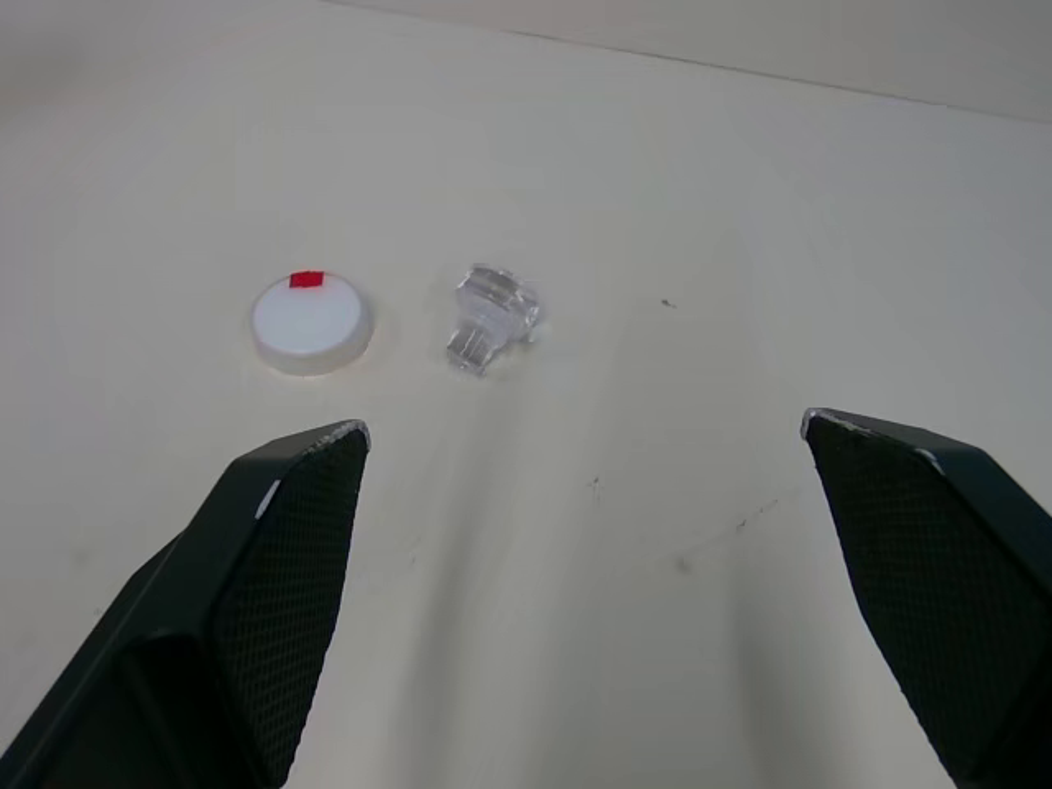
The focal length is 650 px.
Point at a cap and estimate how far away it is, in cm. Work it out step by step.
Location: (309, 321)
Endpoints: (250, 323), (372, 323)
Apparent size = 372 - 250 = 122 px
True size: about 4.1 cm
Distance from the camera = focal length * true size / apparent size = 650 * 4.1 / 122 = 21.8 cm
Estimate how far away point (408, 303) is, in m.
0.241
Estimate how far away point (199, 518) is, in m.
0.066
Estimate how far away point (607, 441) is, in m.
0.213
